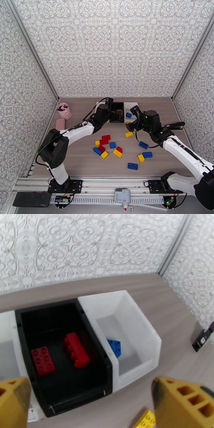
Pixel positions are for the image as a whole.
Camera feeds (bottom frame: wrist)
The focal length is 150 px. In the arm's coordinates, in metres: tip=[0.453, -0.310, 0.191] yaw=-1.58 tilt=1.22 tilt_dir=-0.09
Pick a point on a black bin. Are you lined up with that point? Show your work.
Black bin: pixel (29, 319)
Where the gripper would land if lowered vertically: (69, 406)
Gap right in the picture ≈ -0.085 m
Gap up in the picture ≈ 0.137 m
Picture right, in the arm's axes = (cos(yaw), sin(yaw)) = (cos(-1.58), sin(-1.58)) = (-0.009, -1.000)
Picture up, in the arm's axes = (-sin(yaw), cos(yaw)) = (1.000, -0.009)
Move = gap right × picture right + gap up × picture up = -0.085 × (-0.009, -1.000) + 0.137 × (1.000, -0.009) = (0.138, 0.084) m
Target = tip + move = (0.453, -0.310) + (0.138, 0.084) = (0.591, -0.226) m
Length of the move = √(0.138² + 0.084²) = 0.162 m
Lined up (within 0.02 m)? 0.162 ≥ 0.02, so no
